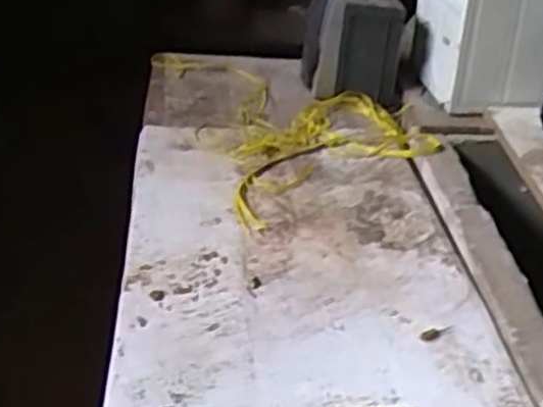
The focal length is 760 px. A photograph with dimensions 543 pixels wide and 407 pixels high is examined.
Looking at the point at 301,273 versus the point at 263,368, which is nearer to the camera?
the point at 263,368

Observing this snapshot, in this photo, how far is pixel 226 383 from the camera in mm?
997

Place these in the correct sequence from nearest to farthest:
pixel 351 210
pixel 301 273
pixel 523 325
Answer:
1. pixel 523 325
2. pixel 301 273
3. pixel 351 210

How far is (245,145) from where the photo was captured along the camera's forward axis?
5.158 ft

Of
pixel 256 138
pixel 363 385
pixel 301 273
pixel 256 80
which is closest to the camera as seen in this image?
pixel 363 385

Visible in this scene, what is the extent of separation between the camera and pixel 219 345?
3.479 feet

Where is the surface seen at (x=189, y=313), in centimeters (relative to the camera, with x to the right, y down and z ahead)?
(-11.7, 15.8, 111.5)

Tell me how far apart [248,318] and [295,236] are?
23.6 centimetres

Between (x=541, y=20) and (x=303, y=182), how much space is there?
66.9 centimetres

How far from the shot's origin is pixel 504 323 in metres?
1.094

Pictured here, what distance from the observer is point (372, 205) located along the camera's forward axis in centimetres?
140.3

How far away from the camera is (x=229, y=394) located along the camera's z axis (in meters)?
0.975

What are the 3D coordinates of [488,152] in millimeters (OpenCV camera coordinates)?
(483, -113, 1645)

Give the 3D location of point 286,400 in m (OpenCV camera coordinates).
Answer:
(0.020, 0.249, 0.974)

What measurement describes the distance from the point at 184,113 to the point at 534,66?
81.4 centimetres

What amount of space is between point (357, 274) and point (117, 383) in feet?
1.360

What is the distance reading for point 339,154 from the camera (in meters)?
1.553

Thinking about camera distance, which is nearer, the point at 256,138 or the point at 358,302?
the point at 358,302

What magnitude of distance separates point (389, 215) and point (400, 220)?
2.5 cm

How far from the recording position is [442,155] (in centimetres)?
155.7

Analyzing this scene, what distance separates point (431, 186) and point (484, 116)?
0.275m

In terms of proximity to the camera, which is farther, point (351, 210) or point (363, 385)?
point (351, 210)

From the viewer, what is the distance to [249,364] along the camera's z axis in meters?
1.027
